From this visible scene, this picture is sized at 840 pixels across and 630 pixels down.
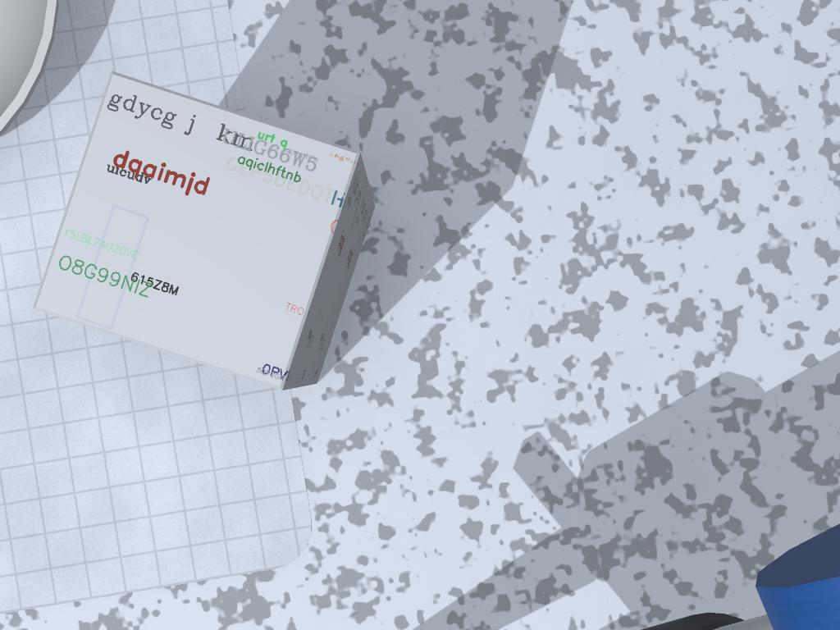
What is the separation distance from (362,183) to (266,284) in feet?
0.224

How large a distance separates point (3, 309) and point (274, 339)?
215 millimetres

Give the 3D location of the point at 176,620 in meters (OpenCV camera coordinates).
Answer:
(-0.086, 0.108, 0.710)

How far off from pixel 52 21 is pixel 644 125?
0.689ft

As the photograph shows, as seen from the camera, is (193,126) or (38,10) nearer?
(193,126)

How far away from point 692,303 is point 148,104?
10.04 inches

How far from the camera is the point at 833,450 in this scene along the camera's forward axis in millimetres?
711

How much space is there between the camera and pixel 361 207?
62.3 cm

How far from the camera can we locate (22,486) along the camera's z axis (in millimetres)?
710

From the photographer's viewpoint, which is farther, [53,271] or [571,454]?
[571,454]

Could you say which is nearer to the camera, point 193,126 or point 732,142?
point 193,126

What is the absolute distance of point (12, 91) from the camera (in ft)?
2.256

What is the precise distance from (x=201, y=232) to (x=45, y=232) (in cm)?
20.0

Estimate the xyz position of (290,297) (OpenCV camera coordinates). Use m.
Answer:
(-0.034, -0.005, 0.527)

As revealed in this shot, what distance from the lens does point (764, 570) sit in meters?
0.413

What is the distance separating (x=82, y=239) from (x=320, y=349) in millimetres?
144

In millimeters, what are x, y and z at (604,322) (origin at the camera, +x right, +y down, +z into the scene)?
(66, 3, 712)

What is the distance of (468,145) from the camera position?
0.714 m

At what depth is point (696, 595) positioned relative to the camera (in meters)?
0.710

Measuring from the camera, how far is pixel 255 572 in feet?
2.329

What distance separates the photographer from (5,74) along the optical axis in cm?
69.8
